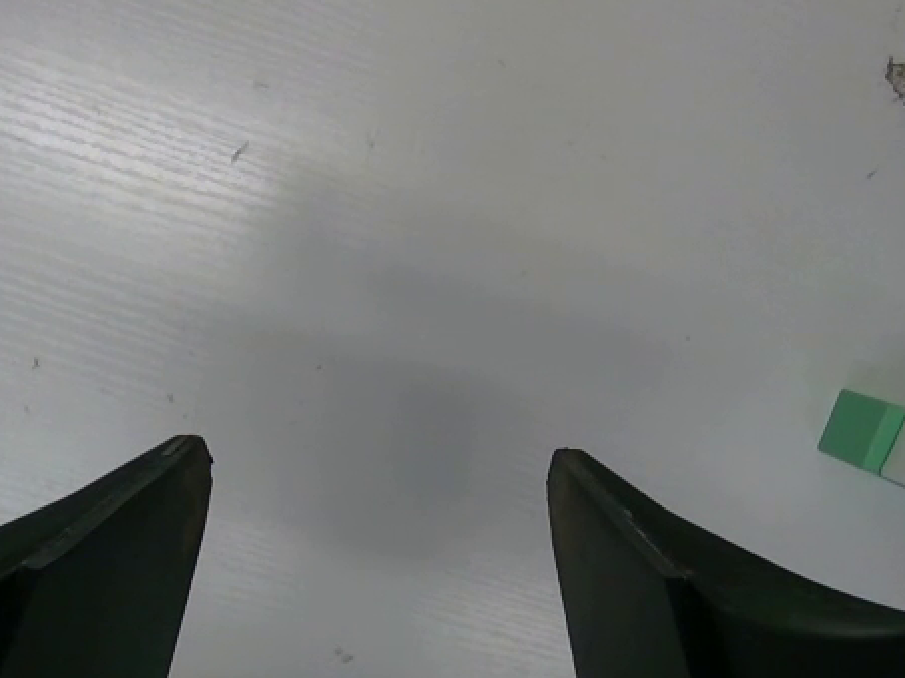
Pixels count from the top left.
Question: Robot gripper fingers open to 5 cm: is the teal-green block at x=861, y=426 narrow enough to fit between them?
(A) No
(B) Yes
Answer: (B) Yes

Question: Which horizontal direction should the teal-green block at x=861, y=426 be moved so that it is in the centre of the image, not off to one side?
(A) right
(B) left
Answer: (B) left

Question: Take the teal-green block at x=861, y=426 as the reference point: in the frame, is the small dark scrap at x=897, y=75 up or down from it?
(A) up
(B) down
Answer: (A) up

